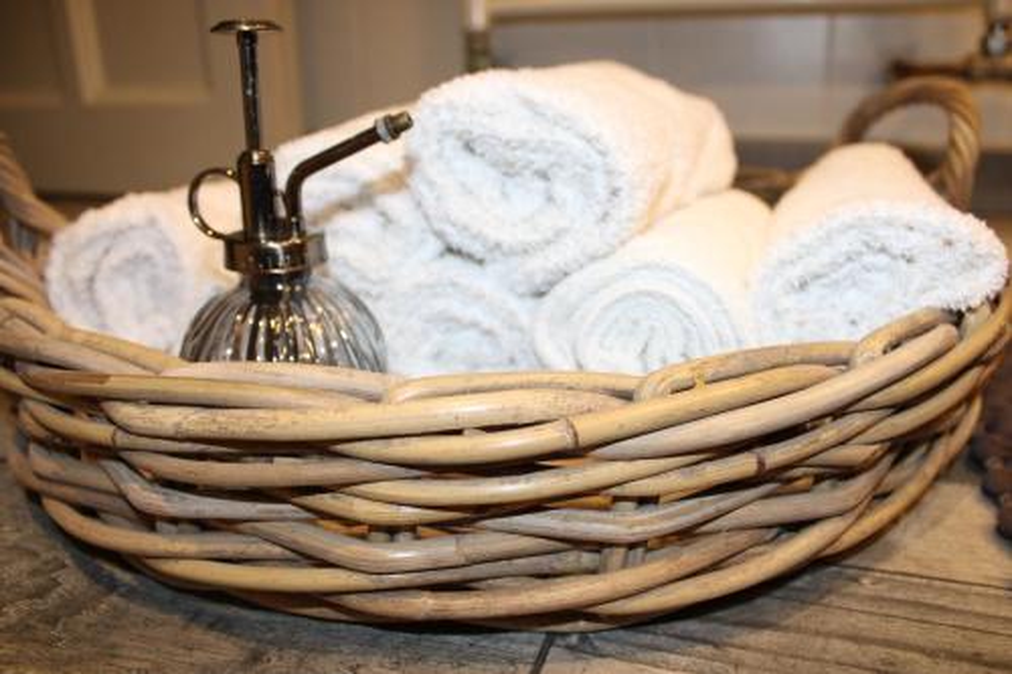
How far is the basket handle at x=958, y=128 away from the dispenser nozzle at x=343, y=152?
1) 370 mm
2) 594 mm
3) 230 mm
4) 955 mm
1) 370 mm
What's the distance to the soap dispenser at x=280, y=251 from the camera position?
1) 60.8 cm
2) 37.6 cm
1) 60.8 cm
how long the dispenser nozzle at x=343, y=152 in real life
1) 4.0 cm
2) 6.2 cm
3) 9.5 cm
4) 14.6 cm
2) 6.2 cm
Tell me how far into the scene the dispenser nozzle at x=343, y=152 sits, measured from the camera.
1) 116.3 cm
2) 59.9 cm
2) 59.9 cm
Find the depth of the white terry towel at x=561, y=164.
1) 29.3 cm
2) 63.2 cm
2) 63.2 cm
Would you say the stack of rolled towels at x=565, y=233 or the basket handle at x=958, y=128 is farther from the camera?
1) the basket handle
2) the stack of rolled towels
1) the basket handle
